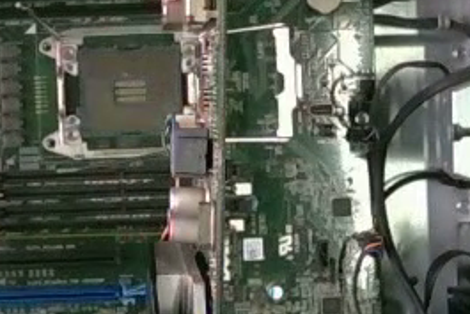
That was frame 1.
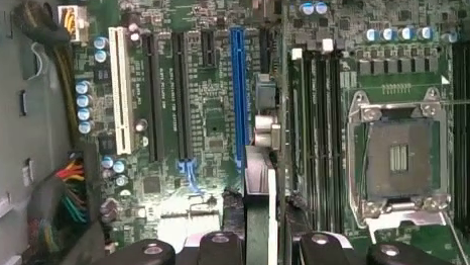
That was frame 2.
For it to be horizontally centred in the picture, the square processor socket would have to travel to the left.
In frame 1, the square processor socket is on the left.
